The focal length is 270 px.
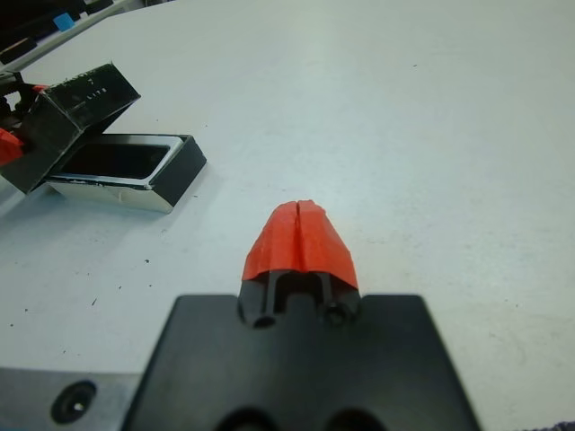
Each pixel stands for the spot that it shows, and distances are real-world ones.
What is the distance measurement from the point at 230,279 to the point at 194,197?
71 millimetres

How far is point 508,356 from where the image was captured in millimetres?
84

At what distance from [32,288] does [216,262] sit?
0.370 feet

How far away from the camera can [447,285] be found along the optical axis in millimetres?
102

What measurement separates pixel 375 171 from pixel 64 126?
0.19m

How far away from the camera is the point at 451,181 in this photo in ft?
0.44

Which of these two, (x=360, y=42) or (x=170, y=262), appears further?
(x=360, y=42)

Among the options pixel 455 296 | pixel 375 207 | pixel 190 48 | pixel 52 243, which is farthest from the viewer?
pixel 190 48

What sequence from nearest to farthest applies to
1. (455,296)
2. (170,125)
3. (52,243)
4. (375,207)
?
(455,296) < (375,207) < (52,243) < (170,125)

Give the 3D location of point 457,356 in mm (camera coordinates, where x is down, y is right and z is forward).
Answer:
(40, 52, 86)

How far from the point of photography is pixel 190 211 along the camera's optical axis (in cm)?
16.0

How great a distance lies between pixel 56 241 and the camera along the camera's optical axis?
171 mm

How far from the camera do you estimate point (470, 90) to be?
177mm

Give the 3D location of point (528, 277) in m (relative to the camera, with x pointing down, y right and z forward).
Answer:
(0.016, 0.086, 0.098)

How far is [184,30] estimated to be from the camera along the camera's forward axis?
0.41 metres

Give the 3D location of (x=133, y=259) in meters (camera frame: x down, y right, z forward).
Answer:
(0.014, -0.089, 0.146)

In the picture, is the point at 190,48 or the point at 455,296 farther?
the point at 190,48

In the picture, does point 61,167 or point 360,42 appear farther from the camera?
point 360,42

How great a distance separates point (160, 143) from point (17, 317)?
0.12 m

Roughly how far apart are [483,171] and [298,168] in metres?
0.10

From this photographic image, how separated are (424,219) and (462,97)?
0.359ft

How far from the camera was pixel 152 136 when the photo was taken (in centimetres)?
17.7

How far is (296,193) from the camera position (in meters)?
0.15
